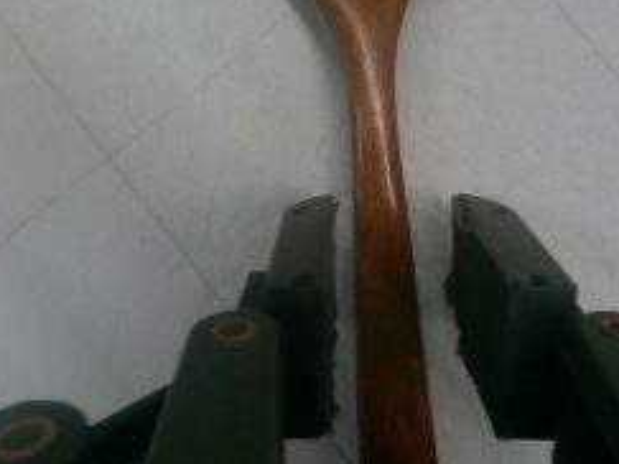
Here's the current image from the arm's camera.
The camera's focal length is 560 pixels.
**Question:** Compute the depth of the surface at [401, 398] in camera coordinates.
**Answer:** Around 8.8 cm.

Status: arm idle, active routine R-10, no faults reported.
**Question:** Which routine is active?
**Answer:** R-10

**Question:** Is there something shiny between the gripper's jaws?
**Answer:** Yes, a shiny brown handle lies between them.

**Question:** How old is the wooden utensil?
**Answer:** Can't tell from the photo

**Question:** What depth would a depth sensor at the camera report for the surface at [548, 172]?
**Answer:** Approximately 11.2 cm.

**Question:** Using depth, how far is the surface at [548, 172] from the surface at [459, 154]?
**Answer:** Around 1.9 cm, point to point.

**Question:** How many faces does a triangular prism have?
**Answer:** Five faces

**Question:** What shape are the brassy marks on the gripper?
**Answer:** Round rings

